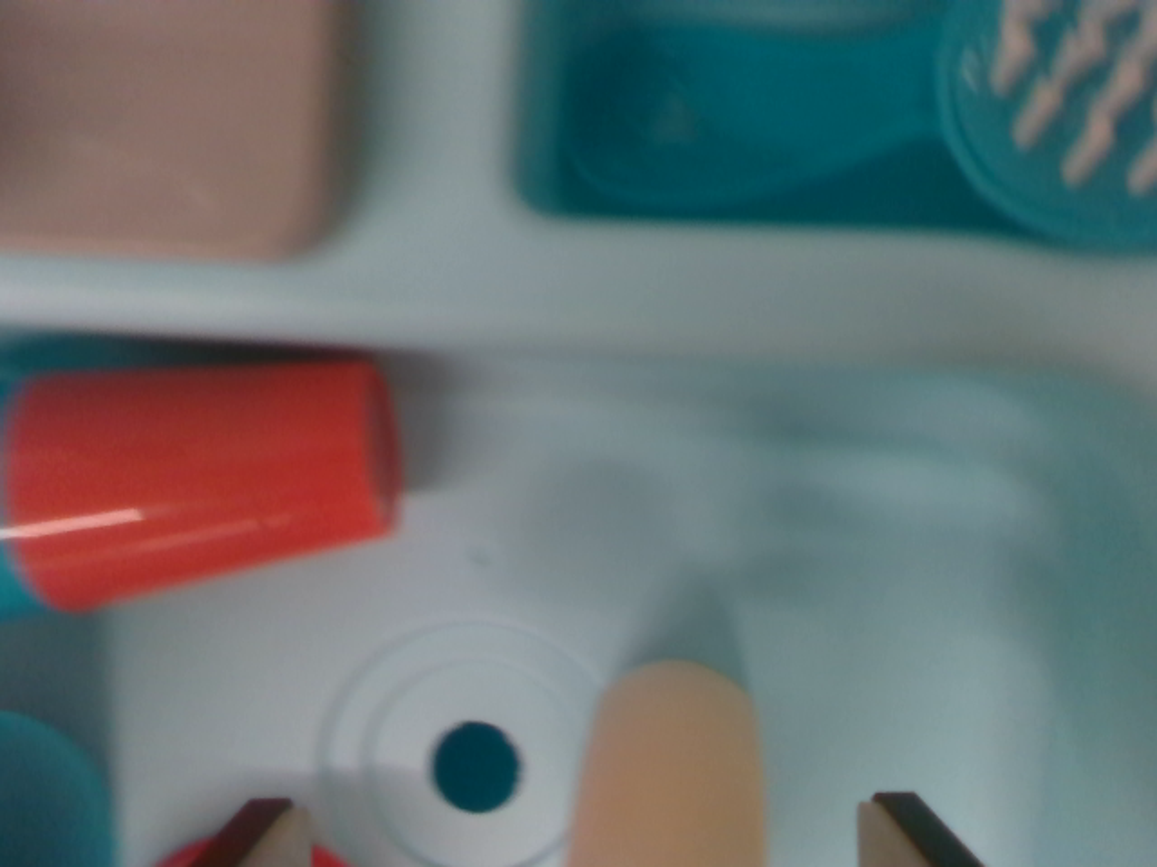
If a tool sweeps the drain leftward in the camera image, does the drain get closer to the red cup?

yes

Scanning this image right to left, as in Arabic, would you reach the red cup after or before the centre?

after

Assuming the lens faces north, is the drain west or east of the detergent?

west

